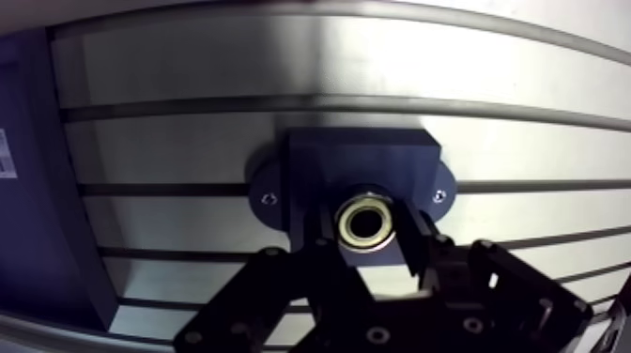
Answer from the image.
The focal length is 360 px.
Operator: If I'm looking through this camera, how far away is the dark blue housing at 361,155 (centimetres)?
Robot: 17.1 centimetres.
Operator: Order the spot at 558,184 and the bearing at 366,224 by distance to the camera: which is closest?
Robot: The bearing at 366,224.
Operator: the depth at the slotted metal table at 281,84 (centimetres)?
Robot: 17.5 centimetres.
Operator: Order the spot at 586,115 and the spot at 468,328 by distance to the camera: which is closest?
Robot: The spot at 468,328.
